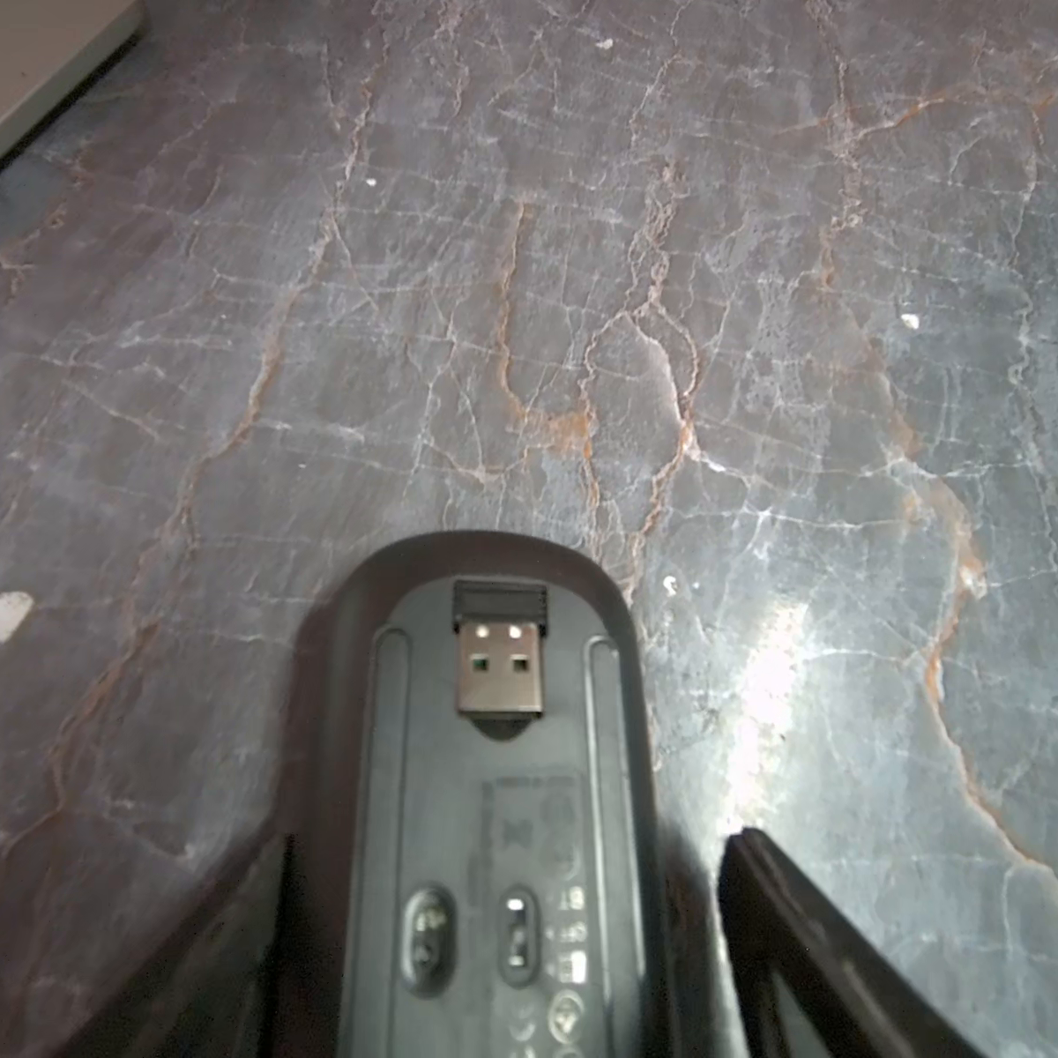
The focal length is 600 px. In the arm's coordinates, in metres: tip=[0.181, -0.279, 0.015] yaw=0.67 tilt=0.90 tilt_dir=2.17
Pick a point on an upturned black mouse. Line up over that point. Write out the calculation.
Upturned black mouse: pixel (496, 825)
Going straight down, the gripper lands at: (513, 859)
Offset right in the picture ≈ -0.003 m
Offset up in the picture ≈ 0.005 m
Picture right, in the arm's axes = (cos(yaw), sin(yaw)) = (cos(0.67), sin(0.67)) = (0.784, 0.621)
Picture up, in the arm's axes = (-sin(yaw), cos(yaw)) = (-0.621, 0.784)
Move = offset right × picture right + offset up × picture up = -0.003 × (0.784, 0.621) + 0.005 × (-0.621, 0.784) = (-0.005, 0.002) m
New position = tip + move = (0.181, -0.279) + (-0.005, 0.002) = (0.176, -0.277) m
Length of the move = √((-0.005)² + 0.002²) = 0.005 m
Lined up before the move (within 0.02 m)? 0.005 < 0.02, so yes
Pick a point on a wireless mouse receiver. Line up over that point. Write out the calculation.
Wireless mouse receiver: pixel (498, 659)
Going straight down, the gripper lands at: (513, 859)
Offset right in the picture ≈ -0.004 m
Offset up in the picture ≈ 0.026 m
Picture right, in the arm's axes = (cos(yaw), sin(yaw)) = (cos(0.67), sin(0.67)) = (0.784, 0.621)
Picture up, in the arm's axes = (-sin(yaw), cos(yaw)) = (-0.621, 0.784)
Move = offset right × picture right + offset up × picture up = -0.004 × (0.784, 0.621) + 0.026 × (-0.621, 0.784) = (-0.019, 0.018) m
New position = tip + move = (0.181, -0.279) + (-0.019, 0.018) = (0.162, -0.261) m
Length of the move = √((-0.019)² + 0.018²) = 0.026 m
Lined up before the move (within 0.02 m)? 0.026 ≥ 0.02, so no
